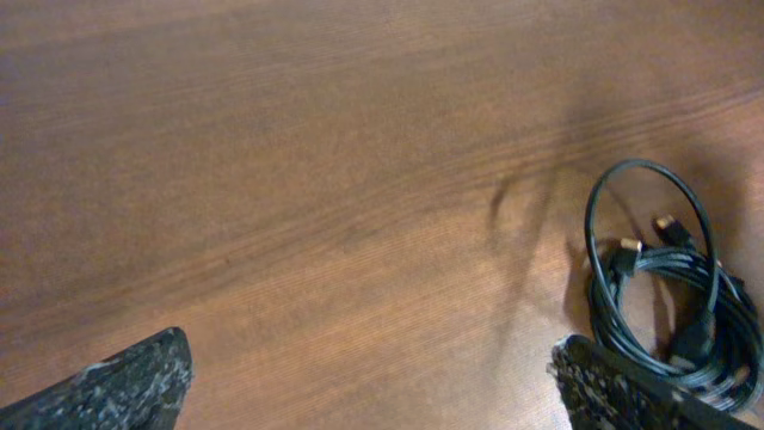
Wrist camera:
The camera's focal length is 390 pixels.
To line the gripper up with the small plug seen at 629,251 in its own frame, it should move 19.1 centimeters right and 8.3 centimeters down.
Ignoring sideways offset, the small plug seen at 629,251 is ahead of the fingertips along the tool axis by 18.4 centimeters.
